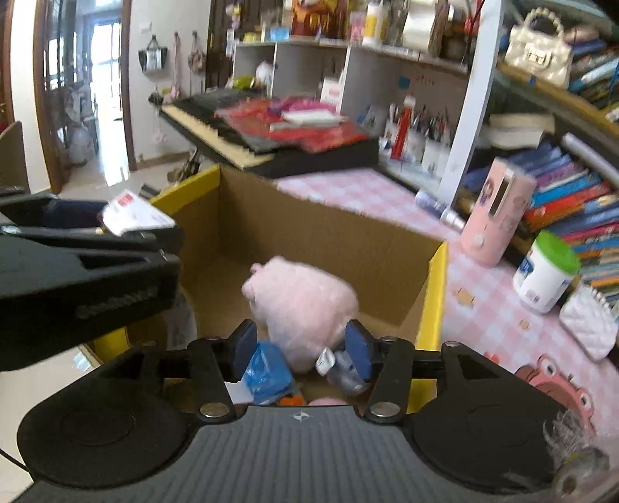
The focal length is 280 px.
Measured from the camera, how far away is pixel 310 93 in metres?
1.072

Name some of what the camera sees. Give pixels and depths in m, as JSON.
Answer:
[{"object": "blue packet", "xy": [267, 372], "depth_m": 0.192}, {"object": "pink plush toy", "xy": [306, 302], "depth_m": 0.221}]

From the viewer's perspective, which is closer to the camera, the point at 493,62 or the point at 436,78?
the point at 493,62

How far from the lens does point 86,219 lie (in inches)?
5.71

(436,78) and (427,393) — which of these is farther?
(436,78)

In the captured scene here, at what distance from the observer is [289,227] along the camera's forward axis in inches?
11.39

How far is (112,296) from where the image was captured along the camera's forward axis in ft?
0.224

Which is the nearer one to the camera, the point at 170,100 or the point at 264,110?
the point at 264,110

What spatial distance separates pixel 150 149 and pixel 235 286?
250.1 centimetres

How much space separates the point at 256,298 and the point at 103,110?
3.757 metres

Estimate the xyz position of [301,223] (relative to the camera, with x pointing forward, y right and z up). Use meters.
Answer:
(0.280, 0.003, 0.033)

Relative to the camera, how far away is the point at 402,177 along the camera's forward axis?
0.657m

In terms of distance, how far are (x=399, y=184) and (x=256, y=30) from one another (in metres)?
1.096

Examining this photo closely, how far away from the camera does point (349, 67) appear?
2.247 ft

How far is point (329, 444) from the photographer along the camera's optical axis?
1.82 inches

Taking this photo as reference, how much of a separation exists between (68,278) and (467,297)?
0.418 m

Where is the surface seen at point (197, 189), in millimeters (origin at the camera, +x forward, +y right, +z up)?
(269, -101, 67)

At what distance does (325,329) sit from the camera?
0.212 m
